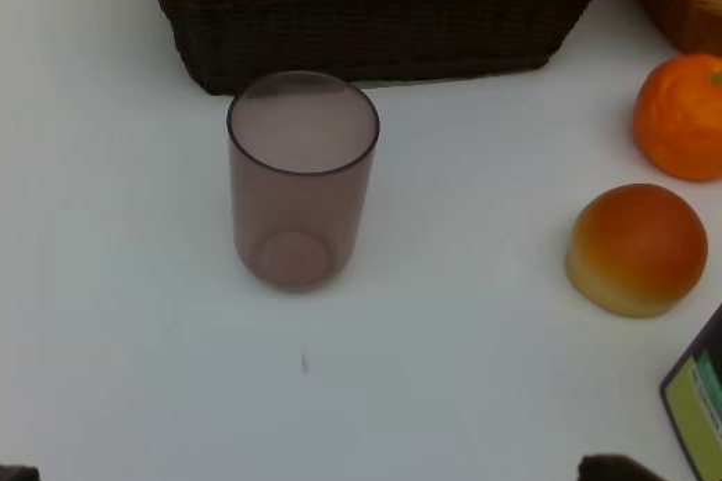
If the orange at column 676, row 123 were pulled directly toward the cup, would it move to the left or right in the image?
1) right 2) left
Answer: 2
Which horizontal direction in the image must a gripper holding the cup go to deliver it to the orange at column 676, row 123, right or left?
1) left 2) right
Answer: 2
